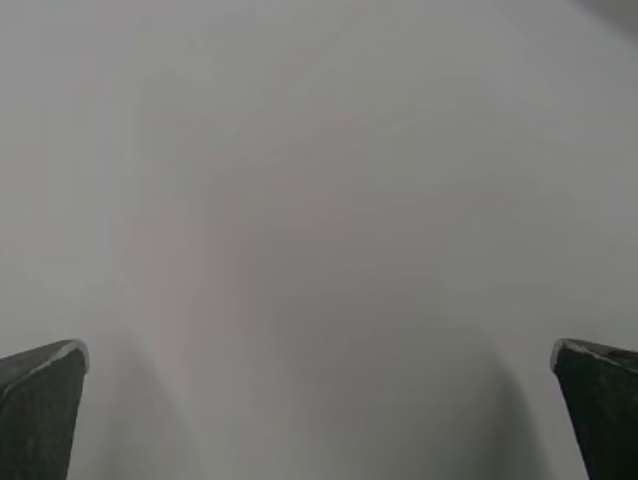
distance camera point (395,218)
Options: 74 mm | 126 mm
126 mm

Depth order question: does point (188,454) come after point (616,384) going away from the camera?
Options: No | Yes
Yes

how far point (302,320) from point (587,2)
Options: 85 mm | 246 mm | 145 mm | 418 mm
85 mm

Along the viewing direction, how far away is point (309,377)?
Options: 68 mm | 115 mm
115 mm

What's the distance to point (302,320) from the camera position?
Options: 214 mm | 119 mm | 388 mm
119 mm

What distance separates point (99,322) from the camera?
Options: 118 mm | 54 mm
118 mm

What's the depth of point (587,2) in this frame?
Options: 142 mm | 265 mm
142 mm

